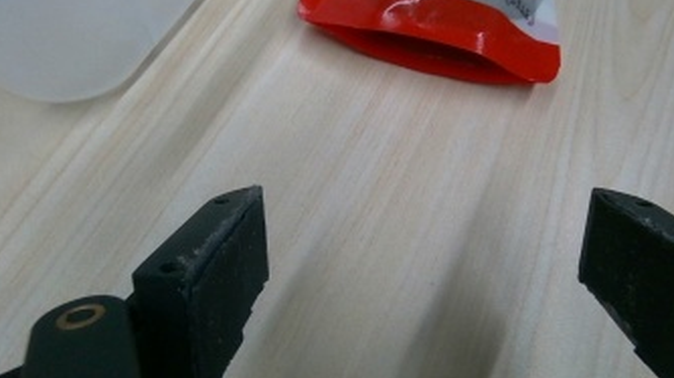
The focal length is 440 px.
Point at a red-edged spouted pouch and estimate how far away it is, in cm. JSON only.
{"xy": [444, 35], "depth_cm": 14.2}
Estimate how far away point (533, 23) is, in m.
0.159
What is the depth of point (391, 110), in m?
0.149
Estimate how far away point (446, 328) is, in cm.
12.2
